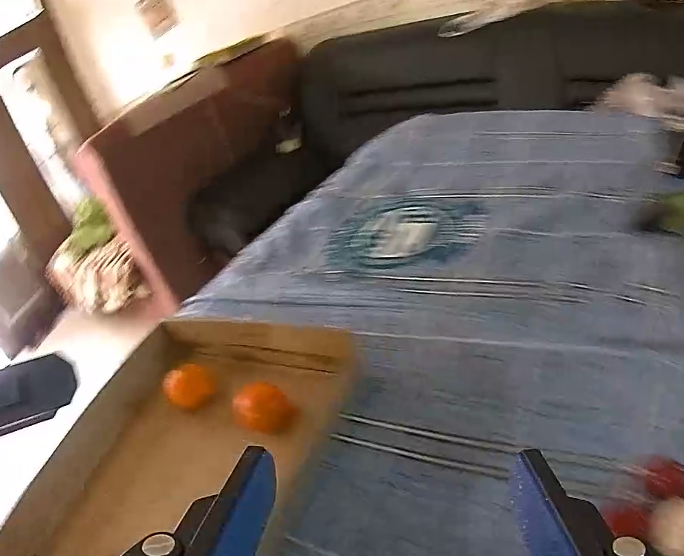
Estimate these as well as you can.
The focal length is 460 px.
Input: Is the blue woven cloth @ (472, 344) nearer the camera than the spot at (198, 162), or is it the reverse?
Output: The blue woven cloth @ (472, 344)
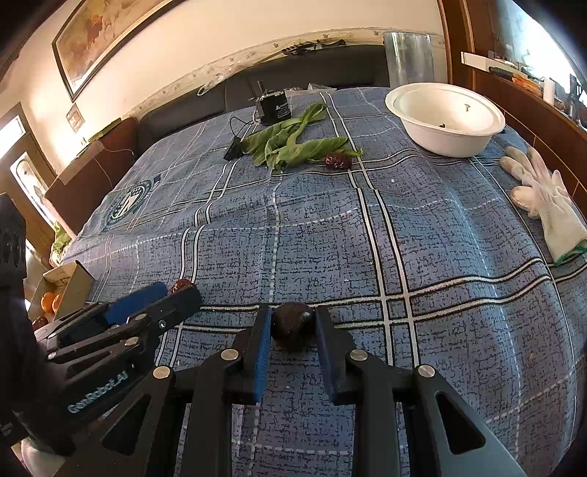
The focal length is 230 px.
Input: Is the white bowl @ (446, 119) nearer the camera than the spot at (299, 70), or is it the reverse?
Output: The white bowl @ (446, 119)
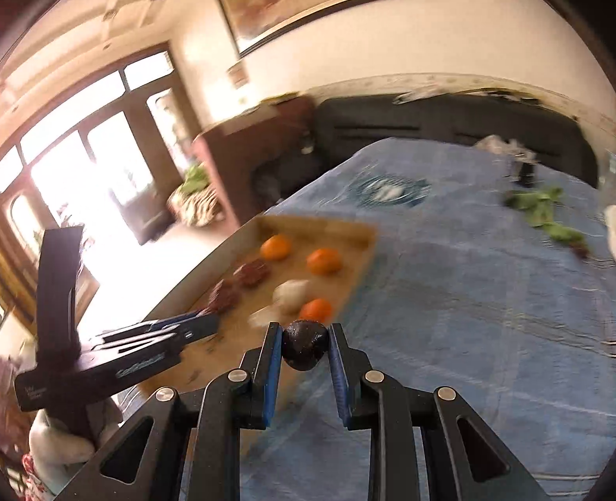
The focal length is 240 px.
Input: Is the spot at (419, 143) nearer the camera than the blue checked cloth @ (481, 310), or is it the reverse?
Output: The blue checked cloth @ (481, 310)
